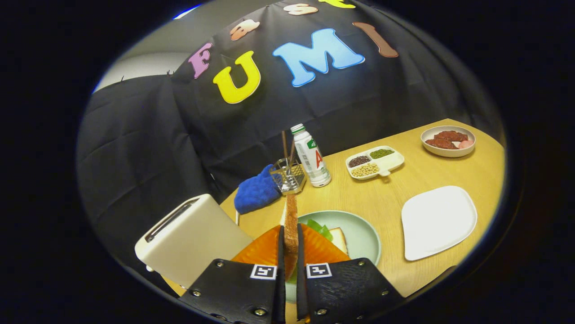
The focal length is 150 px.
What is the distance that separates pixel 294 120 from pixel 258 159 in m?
0.318

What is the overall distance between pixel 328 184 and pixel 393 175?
19.5 centimetres

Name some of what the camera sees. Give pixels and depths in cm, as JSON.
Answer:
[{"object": "bread slice", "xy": [291, 225], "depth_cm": 13.5}]

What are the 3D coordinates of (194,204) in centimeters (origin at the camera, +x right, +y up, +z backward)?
(-15.7, -6.8, -19.3)

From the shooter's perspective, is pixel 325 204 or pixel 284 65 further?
pixel 284 65

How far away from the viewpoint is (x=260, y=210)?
0.451 meters

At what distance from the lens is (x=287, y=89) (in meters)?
0.580

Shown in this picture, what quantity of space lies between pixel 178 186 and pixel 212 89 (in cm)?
75.6

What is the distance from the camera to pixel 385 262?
133mm

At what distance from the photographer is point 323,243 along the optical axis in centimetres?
10.1

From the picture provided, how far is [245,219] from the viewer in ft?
1.398

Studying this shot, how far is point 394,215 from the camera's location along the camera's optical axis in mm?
207

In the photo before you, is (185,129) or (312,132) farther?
(185,129)

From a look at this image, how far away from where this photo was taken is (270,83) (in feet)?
1.919

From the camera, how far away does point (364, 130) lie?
0.570 metres

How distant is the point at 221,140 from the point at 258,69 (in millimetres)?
522

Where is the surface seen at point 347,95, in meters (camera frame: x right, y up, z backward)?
(0.232, 0.350, -0.516)

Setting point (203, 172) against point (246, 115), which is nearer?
point (246, 115)
